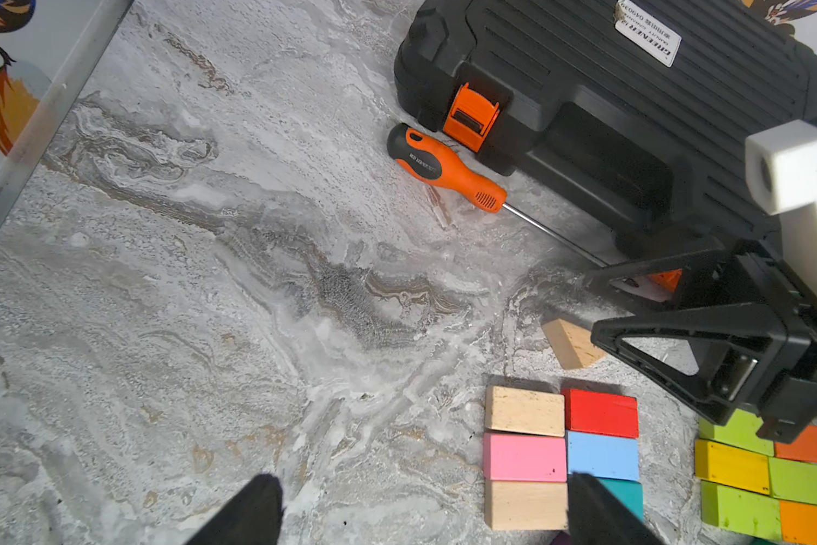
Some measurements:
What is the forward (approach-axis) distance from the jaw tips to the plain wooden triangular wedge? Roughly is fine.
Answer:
About 18 centimeters.
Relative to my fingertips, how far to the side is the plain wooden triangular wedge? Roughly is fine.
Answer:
Right 12 centimeters.
